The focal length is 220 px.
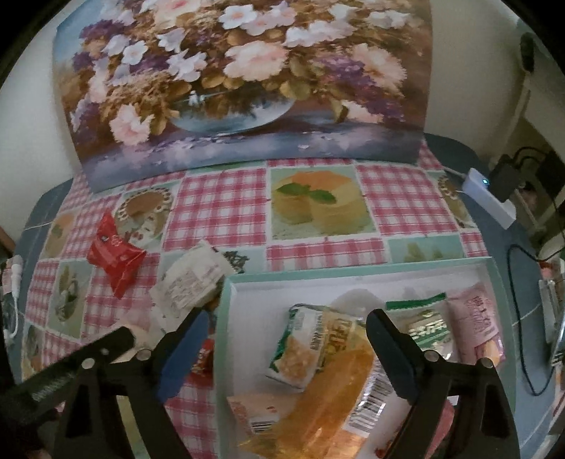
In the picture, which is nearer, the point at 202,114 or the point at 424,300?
the point at 424,300

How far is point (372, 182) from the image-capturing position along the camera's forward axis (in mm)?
271

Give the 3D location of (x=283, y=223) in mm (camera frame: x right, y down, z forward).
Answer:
(1, -7, 238)

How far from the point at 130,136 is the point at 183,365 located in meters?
0.337

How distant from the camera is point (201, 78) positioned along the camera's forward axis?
21.9 centimetres

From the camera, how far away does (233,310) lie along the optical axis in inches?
7.07

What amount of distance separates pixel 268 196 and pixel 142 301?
0.190 m

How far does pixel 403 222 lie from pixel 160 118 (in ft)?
1.147

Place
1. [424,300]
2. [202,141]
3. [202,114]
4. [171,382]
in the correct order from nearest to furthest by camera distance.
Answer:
[171,382]
[424,300]
[202,114]
[202,141]

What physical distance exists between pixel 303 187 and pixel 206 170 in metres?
0.146

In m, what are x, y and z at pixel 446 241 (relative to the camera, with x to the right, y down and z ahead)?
(0.199, 0.011, 0.213)

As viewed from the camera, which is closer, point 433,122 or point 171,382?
point 171,382

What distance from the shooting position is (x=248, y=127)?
0.270 meters

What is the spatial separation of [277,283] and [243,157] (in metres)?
0.196

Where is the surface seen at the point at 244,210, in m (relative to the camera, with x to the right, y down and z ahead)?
(-0.044, -0.023, 0.251)

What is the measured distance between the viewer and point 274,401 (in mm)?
115

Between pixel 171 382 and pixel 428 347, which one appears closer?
pixel 171 382

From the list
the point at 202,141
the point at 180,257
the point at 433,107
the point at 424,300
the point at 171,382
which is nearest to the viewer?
the point at 171,382

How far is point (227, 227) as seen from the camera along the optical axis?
238mm

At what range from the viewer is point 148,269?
0.213m

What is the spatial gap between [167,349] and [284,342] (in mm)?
99

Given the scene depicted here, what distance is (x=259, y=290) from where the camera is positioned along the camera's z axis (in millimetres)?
189

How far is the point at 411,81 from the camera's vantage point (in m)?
0.212
